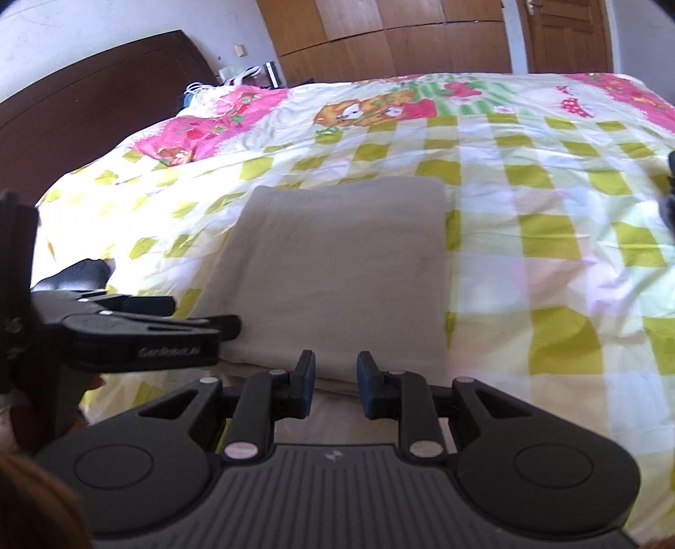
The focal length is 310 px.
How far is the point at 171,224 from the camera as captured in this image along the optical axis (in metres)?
0.483

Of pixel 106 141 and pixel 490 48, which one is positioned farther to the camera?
pixel 490 48

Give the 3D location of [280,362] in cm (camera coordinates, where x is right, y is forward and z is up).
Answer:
(-3.0, 17.9, -4.6)

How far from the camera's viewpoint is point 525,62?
1686mm

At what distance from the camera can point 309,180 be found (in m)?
0.438

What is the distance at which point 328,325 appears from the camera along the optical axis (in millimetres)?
195

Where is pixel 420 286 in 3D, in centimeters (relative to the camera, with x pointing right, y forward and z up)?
(5.8, 20.1, -0.1)

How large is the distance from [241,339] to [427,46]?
2.226 meters

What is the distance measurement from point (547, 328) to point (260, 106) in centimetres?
115.8

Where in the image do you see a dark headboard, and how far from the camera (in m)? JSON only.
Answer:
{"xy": [85, 126], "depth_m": 0.708}

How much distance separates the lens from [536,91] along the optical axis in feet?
1.726

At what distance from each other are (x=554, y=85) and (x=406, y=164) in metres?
0.637

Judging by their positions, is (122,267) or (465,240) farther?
(122,267)

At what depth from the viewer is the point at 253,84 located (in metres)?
1.396

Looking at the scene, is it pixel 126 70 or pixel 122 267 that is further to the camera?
pixel 126 70

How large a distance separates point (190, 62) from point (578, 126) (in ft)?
4.923

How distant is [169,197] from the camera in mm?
537

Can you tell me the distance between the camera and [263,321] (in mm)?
212
